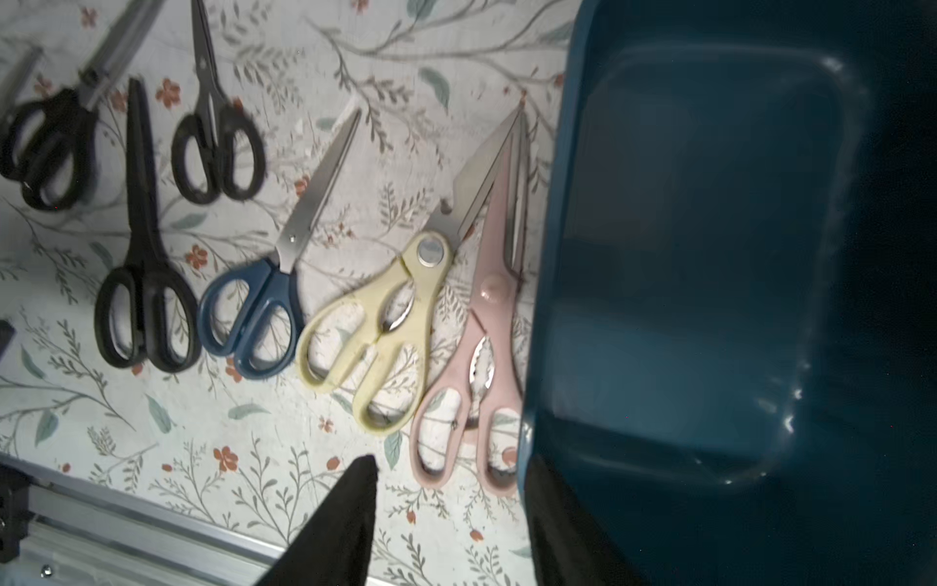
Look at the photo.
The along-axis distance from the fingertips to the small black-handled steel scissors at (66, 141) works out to 167 mm.
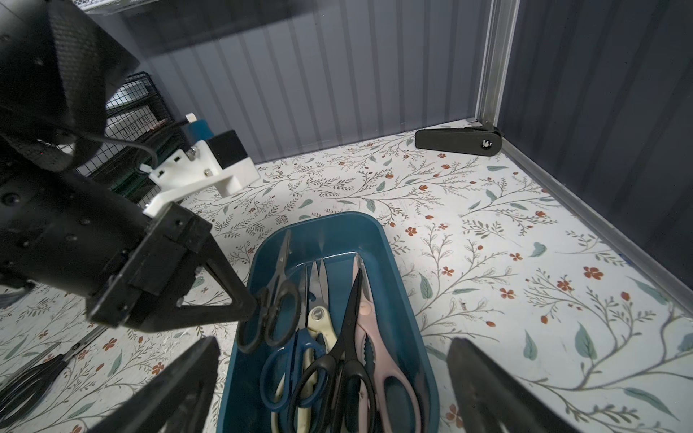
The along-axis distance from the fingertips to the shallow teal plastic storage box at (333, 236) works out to 229 mm.
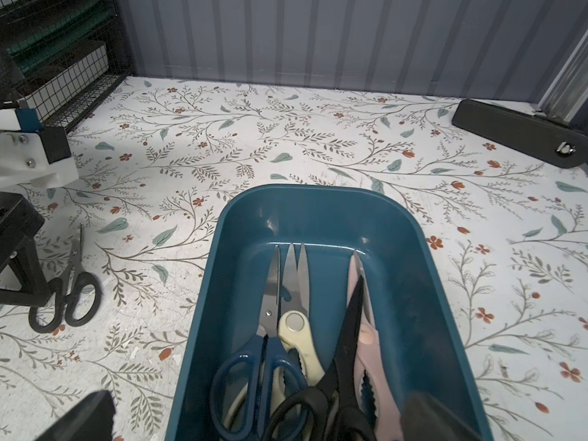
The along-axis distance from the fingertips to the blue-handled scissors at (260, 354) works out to 104 mm.
